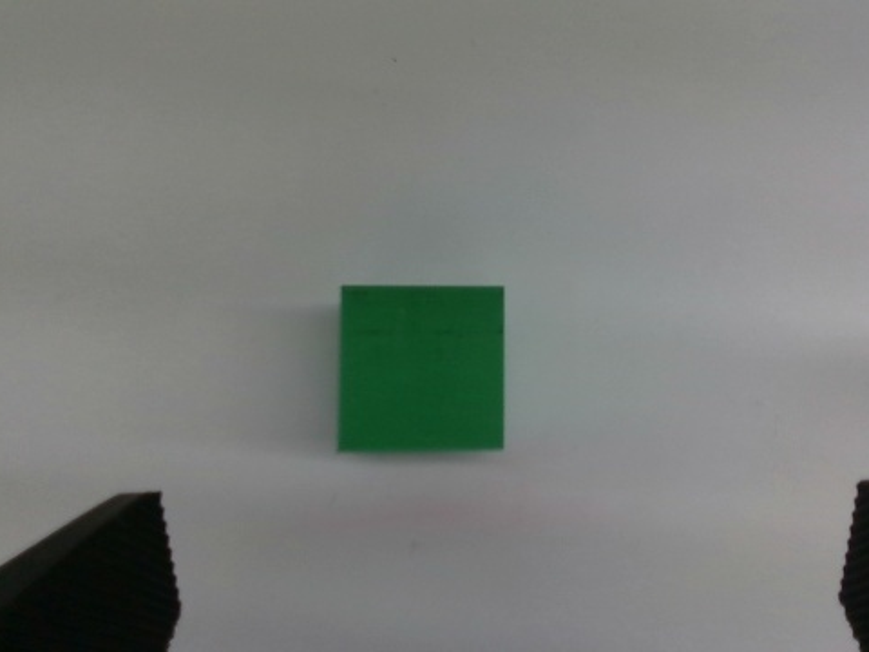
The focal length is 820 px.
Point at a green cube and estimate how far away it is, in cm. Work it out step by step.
Position in the image: (420, 395)
Opposite edges: (420, 287), (420, 450)
Size in the image = 450 − 287 = 163 px
Real size ≈ 4.9 cm
Distance = focal length × real size / size in the image = 820 × 4.9 / 163 = 24.7 cm
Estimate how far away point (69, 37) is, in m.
0.285
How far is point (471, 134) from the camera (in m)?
0.292
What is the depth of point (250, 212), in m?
0.284
